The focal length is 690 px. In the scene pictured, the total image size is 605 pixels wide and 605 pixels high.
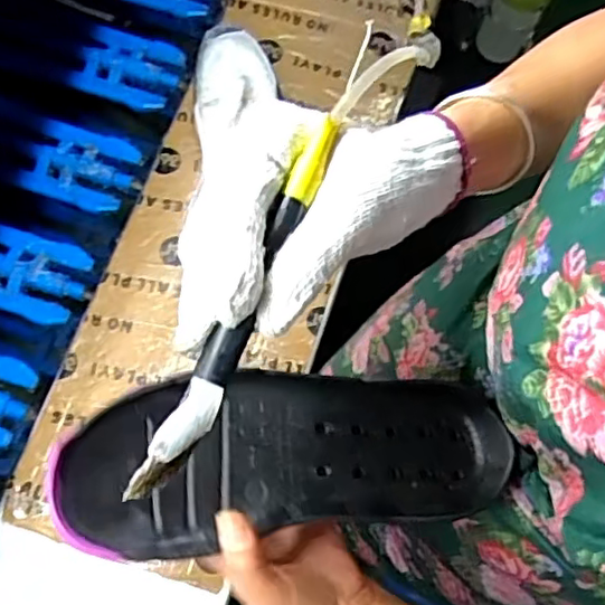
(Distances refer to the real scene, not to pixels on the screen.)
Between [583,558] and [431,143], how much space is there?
0.191m

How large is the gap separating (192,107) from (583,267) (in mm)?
620

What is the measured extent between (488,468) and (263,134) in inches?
19.06

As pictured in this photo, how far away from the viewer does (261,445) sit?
0.396 metres

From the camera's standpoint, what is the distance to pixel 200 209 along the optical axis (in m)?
0.729

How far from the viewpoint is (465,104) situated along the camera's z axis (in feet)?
1.195

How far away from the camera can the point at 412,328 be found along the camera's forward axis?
0.512m

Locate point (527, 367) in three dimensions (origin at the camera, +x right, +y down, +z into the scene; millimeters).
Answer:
(93, 28, 290)

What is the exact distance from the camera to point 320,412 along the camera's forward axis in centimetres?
40.4

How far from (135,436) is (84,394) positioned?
34.5 centimetres

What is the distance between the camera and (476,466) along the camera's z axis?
1.380 feet

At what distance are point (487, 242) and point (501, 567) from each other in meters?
0.222

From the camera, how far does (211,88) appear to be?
30.08 inches

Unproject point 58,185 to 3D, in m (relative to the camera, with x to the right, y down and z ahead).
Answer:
(-0.284, -0.135, 0.811)

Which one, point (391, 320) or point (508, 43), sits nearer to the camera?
point (391, 320)

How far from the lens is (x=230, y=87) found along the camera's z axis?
76.1cm

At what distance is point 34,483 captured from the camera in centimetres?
66.0

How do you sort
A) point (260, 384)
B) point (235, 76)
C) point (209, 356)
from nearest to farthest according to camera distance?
point (209, 356)
point (260, 384)
point (235, 76)

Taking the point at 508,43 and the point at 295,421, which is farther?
the point at 508,43

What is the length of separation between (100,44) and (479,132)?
2.215 ft

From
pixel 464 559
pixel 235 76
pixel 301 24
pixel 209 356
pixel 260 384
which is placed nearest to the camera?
pixel 209 356

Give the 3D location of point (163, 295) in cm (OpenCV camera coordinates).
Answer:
(-14.7, -0.6, 73.1)

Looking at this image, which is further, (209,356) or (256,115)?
(256,115)
